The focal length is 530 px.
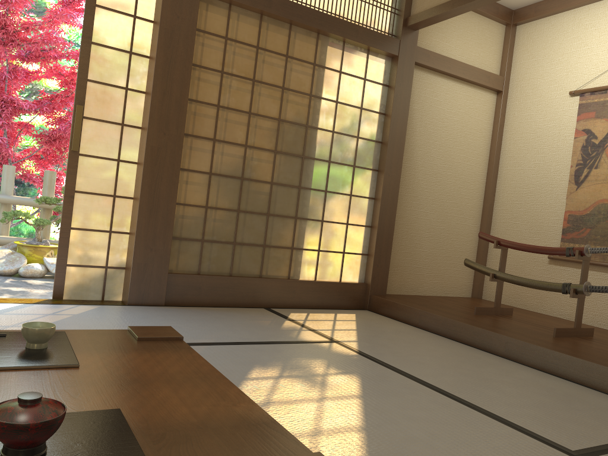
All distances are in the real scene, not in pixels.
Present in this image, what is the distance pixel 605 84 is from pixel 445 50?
1.39 meters

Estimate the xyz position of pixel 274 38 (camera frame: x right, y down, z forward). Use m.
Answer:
(-0.23, -1.46, 4.06)

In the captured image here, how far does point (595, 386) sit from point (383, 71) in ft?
9.73

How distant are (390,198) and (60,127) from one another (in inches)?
151

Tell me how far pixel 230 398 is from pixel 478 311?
345 cm

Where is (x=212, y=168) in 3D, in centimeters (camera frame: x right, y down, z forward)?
(-68, -44, 389)

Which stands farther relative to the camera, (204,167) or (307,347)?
(204,167)

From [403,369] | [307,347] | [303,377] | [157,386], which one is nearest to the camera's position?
[157,386]

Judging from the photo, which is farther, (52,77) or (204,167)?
(52,77)

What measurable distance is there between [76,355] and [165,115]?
2613mm

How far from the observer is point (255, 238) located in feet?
13.5

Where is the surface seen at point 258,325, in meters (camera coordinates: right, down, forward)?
(-0.30, 0.63, 3.43)

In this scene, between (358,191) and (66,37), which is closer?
(358,191)

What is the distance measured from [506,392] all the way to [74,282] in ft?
9.10

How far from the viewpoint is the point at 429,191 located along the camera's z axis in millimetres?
4962

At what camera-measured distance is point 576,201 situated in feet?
14.9

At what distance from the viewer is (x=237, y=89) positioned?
394 cm

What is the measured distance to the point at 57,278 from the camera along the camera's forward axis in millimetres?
3516

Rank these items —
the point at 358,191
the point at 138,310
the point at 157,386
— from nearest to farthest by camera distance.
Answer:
the point at 157,386
the point at 138,310
the point at 358,191

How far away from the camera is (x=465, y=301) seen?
491 cm

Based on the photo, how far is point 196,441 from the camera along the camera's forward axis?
2.86 ft

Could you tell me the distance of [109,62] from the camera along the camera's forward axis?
11.8 ft

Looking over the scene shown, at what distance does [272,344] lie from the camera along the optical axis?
2.96 meters
